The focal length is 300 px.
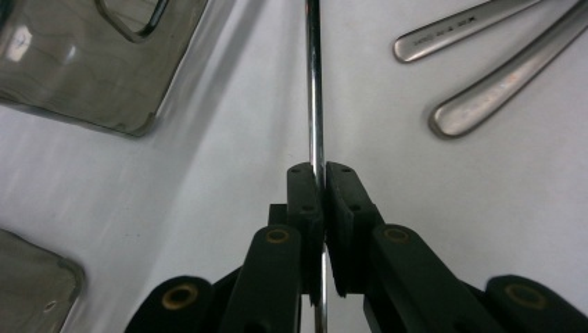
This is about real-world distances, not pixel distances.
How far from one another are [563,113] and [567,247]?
0.061 m

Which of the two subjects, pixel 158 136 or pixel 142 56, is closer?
pixel 142 56

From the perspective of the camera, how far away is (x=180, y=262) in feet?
0.437

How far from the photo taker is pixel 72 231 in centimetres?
13.4

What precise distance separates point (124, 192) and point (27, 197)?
0.144 feet

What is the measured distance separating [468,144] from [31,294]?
0.183m

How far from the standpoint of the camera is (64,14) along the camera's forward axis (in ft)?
0.236

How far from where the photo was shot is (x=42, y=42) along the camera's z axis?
70 millimetres

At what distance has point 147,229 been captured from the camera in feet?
0.440

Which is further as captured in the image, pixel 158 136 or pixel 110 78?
pixel 158 136

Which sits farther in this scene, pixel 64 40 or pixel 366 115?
pixel 366 115

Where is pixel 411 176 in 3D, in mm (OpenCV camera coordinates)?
(53, 5, 135)

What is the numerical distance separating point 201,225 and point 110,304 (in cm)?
5.3

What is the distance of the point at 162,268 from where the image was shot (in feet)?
0.437

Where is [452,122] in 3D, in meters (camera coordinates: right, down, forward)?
(0.072, -0.020, 0.135)

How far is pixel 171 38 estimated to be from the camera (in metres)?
0.120

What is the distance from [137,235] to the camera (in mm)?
134
